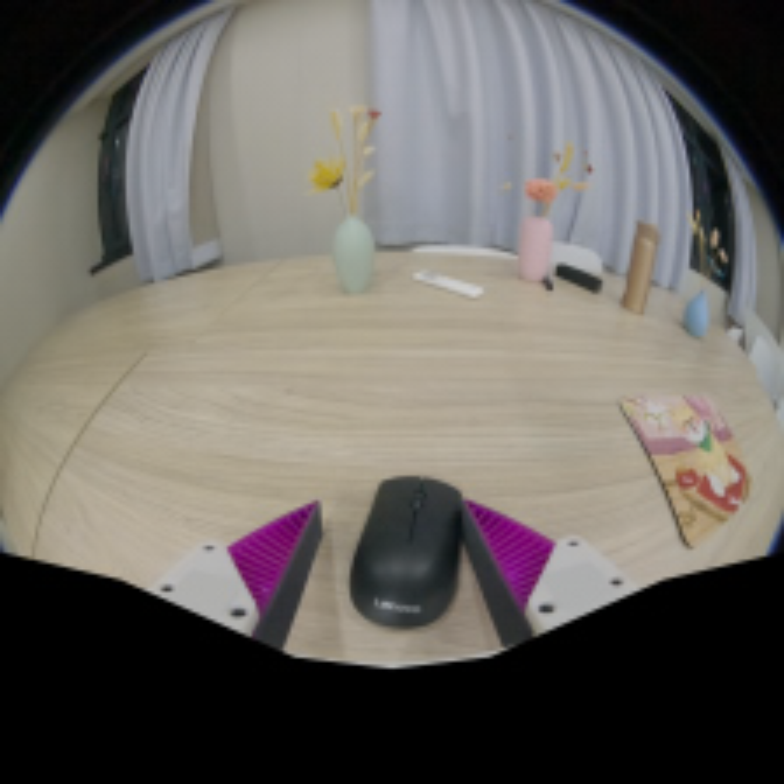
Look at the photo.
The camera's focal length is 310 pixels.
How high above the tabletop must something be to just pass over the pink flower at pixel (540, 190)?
about 22.9cm
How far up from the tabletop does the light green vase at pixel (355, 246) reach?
about 12.7cm
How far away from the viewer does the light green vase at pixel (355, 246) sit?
about 44.9cm
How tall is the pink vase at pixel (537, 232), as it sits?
about 13.8cm
